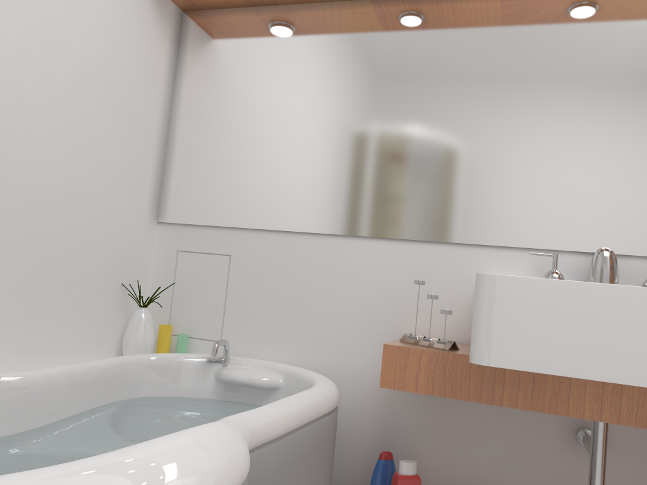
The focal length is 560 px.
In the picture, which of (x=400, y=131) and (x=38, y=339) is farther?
(x=400, y=131)

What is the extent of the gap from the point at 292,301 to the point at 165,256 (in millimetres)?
572

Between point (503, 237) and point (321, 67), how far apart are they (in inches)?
36.2

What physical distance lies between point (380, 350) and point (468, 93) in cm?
94

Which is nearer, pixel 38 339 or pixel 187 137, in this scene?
pixel 38 339

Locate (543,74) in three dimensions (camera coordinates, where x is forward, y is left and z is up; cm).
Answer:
(187, -73, 56)

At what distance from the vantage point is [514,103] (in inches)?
74.2

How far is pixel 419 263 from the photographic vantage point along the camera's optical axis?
193 cm

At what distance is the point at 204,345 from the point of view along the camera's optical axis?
215 centimetres

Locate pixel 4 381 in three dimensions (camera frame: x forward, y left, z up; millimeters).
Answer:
(1311, 748, -325)

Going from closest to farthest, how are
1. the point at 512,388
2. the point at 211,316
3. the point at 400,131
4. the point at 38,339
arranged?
the point at 512,388 → the point at 38,339 → the point at 400,131 → the point at 211,316

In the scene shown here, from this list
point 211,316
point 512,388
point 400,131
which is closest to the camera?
point 512,388

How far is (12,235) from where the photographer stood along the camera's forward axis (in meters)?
1.60

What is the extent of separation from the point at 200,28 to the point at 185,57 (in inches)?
5.2

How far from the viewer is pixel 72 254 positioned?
183cm

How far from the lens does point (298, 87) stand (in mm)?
2133

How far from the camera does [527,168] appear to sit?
72.8 inches

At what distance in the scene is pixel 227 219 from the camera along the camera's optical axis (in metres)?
2.17

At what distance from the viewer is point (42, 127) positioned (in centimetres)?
168

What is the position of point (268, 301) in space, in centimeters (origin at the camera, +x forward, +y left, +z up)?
(209, 20, -22)

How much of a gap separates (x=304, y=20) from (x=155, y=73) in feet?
2.02

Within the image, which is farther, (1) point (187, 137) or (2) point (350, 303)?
(1) point (187, 137)

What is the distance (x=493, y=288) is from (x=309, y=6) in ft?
4.54
